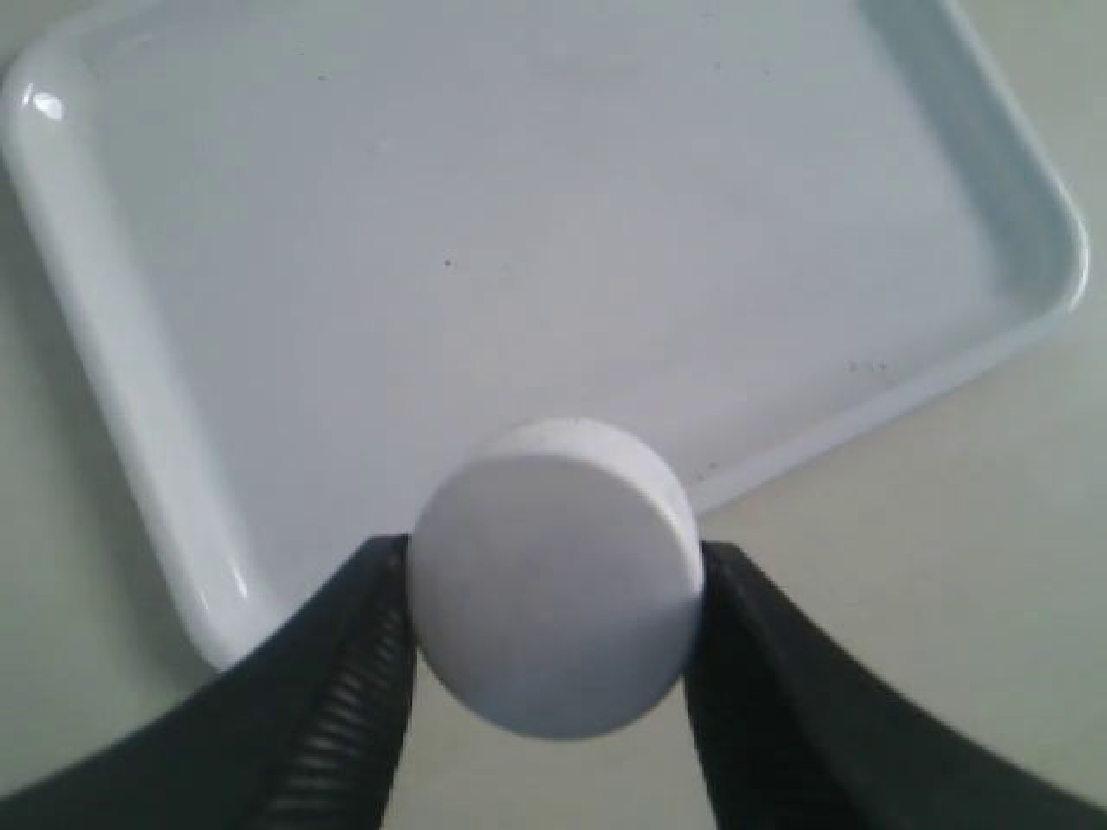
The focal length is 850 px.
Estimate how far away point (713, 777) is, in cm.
6.5
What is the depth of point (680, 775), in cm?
6.6
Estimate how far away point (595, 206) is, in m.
0.236
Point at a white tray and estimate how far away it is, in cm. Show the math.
Location: (355, 237)
Endpoints: (85, 359), (988, 67)
Size in the image = √((988 - 85)² + (359 - 67)²) = 949 px
Physical size ≈ 26.3 cm
Distance from the camera = focal length · physical size / size in the image = 850 · 26.3 / 949 = 23.6 cm
